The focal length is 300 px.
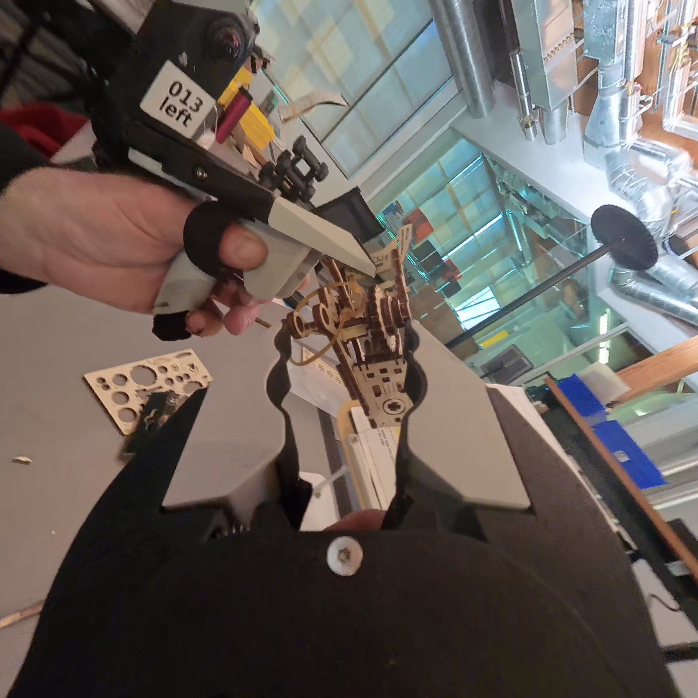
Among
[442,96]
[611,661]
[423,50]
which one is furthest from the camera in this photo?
[442,96]

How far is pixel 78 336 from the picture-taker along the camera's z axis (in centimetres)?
38.5

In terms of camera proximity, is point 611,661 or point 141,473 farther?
point 141,473

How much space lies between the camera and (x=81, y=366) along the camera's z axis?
36.8 centimetres

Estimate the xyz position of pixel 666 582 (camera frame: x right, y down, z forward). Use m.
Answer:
(1.197, 0.880, 1.117)

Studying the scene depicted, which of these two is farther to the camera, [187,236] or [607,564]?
[187,236]

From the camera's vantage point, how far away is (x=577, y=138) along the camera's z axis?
3.149 m

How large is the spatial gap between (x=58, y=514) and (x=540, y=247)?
563.2 centimetres

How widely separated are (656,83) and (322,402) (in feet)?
13.514

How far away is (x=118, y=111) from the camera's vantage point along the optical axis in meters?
0.170

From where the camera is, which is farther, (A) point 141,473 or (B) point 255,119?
(B) point 255,119

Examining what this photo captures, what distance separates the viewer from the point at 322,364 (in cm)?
84.9

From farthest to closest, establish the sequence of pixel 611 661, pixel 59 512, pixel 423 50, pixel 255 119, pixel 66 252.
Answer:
pixel 423 50
pixel 255 119
pixel 59 512
pixel 66 252
pixel 611 661

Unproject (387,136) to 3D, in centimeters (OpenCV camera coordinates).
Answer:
(61.3, -334.1, 470.6)

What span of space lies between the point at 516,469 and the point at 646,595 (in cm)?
379.5

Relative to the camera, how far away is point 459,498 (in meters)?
0.062

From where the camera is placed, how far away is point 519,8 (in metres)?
2.469

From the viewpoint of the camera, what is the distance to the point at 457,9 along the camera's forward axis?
126.85 inches

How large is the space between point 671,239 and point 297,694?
14.966 ft

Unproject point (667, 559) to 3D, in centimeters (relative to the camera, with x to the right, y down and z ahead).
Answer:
(126.7, 83.8, 118.2)

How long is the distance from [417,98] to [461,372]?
227.61 inches

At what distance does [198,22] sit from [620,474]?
173.8 cm

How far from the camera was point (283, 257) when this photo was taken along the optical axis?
17.2cm
